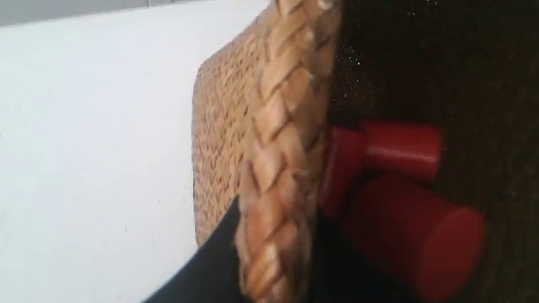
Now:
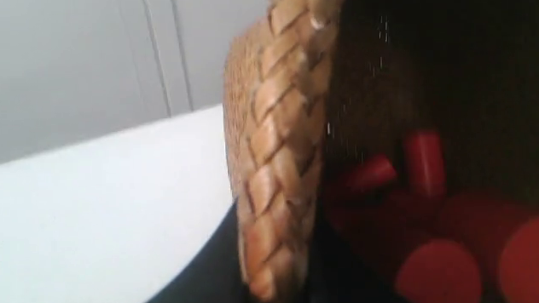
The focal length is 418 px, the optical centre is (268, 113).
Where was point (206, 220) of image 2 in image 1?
[183, 150]
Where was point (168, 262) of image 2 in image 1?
[135, 191]
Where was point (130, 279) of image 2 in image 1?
[89, 205]
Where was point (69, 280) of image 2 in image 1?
[17, 199]
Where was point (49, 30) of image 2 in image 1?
out of view
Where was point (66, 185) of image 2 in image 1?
[21, 92]
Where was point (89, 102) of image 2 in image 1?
[54, 2]
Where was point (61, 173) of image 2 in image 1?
[17, 78]
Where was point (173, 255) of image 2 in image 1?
[142, 184]
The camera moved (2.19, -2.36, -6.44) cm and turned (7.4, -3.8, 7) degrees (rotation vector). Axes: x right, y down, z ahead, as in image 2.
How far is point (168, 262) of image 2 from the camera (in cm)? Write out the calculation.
In image 1: (135, 191)
Lens distortion: small
Without the rotation = (135, 191) rotated by (-7.4, 3.8, -7) degrees = (175, 261)
Shift in x = 175 − 168 = 7 px, too small to triangulate
Estimated depth ≈ 47.3 cm
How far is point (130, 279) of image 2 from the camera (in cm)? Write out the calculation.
In image 1: (89, 205)
Lens distortion: small
Without the rotation = (89, 205) rotated by (-7.4, 3.8, -7) degrees = (130, 281)
Shift in y = 281 − 279 = 2 px, too small to triangulate
Estimated depth ≈ 45.7 cm
